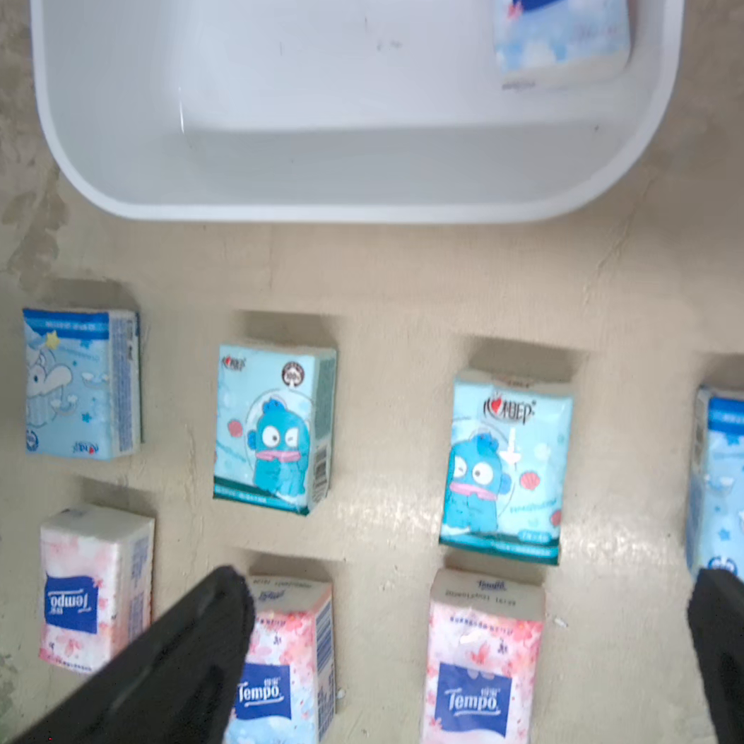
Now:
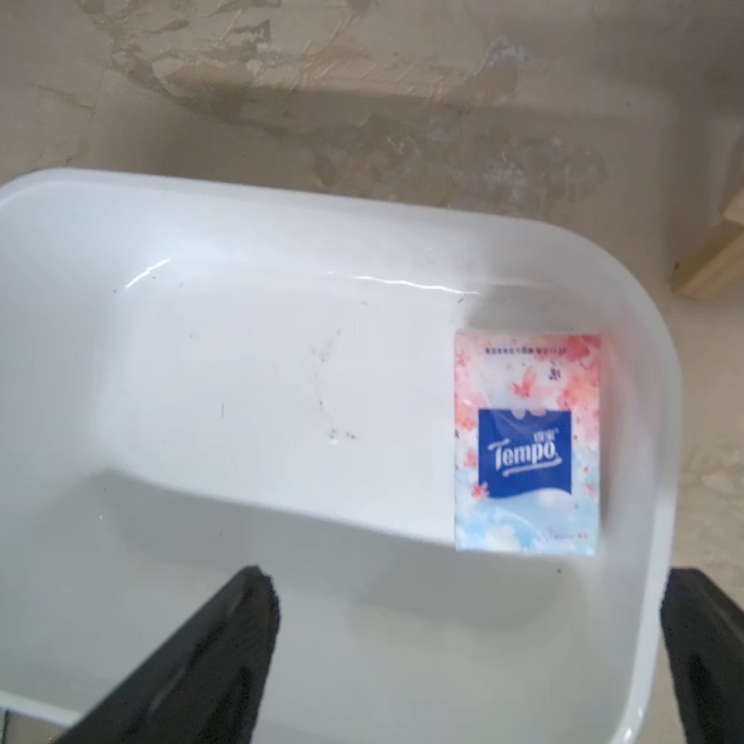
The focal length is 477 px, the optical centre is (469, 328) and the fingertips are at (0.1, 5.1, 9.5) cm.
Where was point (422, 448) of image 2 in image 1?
[461, 35]
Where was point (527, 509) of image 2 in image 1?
[559, 15]
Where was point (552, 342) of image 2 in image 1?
out of view
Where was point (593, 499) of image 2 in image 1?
out of view
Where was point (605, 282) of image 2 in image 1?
out of view
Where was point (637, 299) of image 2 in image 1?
out of view
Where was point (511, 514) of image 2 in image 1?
[545, 25]
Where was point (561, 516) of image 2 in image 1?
[591, 14]
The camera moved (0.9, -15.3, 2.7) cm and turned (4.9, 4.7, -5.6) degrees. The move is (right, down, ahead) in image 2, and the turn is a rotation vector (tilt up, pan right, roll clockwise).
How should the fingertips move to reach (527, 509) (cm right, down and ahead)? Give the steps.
Same point in image 1: (559, 15)
Lens distortion: small, but non-square pixels can throw off triangulation
Depth by eye ≈ 17.0 cm
Right of the camera ≈ 2.1 cm
Down from the camera ≈ 6.0 cm
Offset = (right, down, depth) - fingertips = (2.1, 6.0, 17.0) - (0.1, 5.1, 9.5) = (2.0, 0.9, 7.5) cm
Between the fingers? no
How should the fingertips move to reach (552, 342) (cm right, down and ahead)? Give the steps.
Same point in image 1: out of view, so can't triangulate
Depth by eye ≈ 17.1 cm
Right of the camera = (x - centre x) × depth / focal length = (552 - 469) × 17.1 / 477 = 3.0 cm
Down from the camera = (y - centre y) × depth / focal length = (342 - 328) × 17.1 / 477 = 0.5 cm
Offset = (right, down, depth) - fingertips = (3.0, 0.5, 17.1) - (0.1, 5.1, 9.5) = (2.9, -4.6, 7.6) cm
Between the fingers? no
